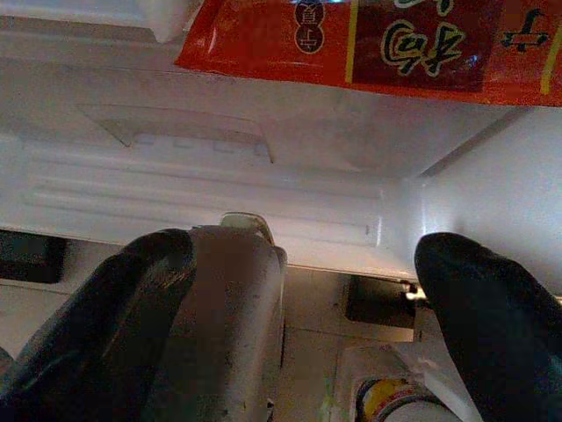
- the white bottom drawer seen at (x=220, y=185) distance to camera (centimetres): 42
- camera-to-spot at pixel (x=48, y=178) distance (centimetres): 44
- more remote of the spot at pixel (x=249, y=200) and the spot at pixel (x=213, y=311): spot at pixel (x=249, y=200)
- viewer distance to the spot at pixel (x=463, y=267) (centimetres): 8
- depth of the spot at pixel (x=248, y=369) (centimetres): 10
